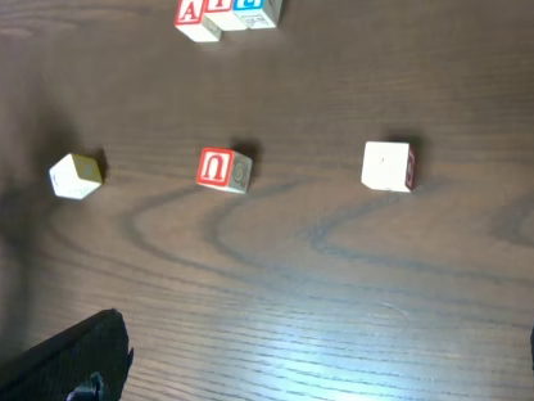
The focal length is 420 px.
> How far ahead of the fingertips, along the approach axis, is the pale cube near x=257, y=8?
Approx. 11.9 in.
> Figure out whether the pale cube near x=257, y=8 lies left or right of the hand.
left
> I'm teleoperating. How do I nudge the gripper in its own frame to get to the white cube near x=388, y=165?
Right by 1.7 in, down by 1.2 in, forward by 7.5 in.
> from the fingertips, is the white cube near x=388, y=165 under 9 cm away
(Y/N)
N.
